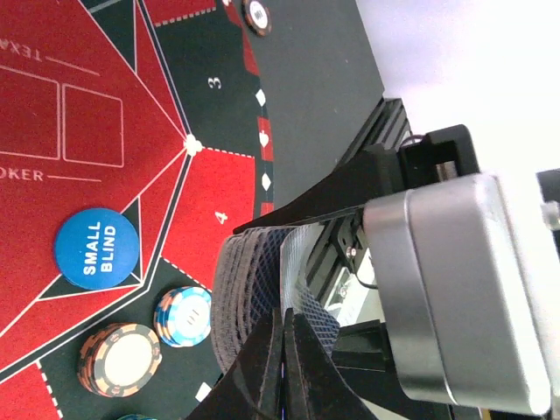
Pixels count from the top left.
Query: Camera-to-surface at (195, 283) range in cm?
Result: 25.9 cm
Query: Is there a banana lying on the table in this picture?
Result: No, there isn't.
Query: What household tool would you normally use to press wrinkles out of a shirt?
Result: An iron
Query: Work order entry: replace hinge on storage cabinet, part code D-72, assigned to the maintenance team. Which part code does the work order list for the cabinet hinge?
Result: The part code listed is D-72.
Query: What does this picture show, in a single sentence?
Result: A robotic gripper holds a stack of playing cards above a red and black poker mat with chips on it.
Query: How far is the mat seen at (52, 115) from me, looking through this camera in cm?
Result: 19.3 cm
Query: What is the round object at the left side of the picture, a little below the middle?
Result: It is a blue small blind button.
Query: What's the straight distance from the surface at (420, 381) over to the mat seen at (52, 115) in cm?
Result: 22.0 cm
